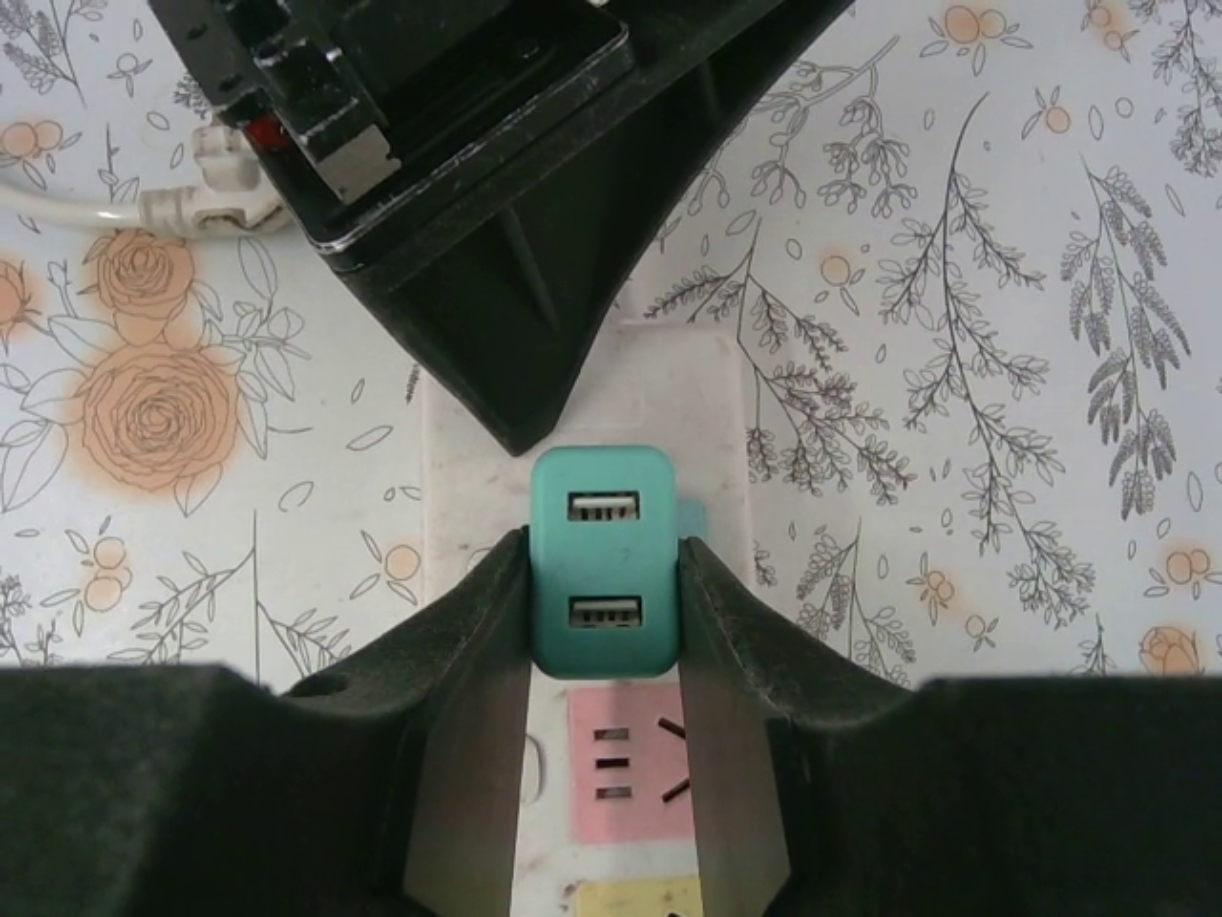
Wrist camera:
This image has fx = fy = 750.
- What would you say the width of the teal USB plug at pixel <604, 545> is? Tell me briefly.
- It's about 2.5 cm across.
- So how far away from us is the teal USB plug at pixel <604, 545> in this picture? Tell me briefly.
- 12.7 cm.
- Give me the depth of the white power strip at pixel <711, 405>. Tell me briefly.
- 18.1 cm or so.
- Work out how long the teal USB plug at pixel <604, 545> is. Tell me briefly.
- I'd guess 3.9 cm.
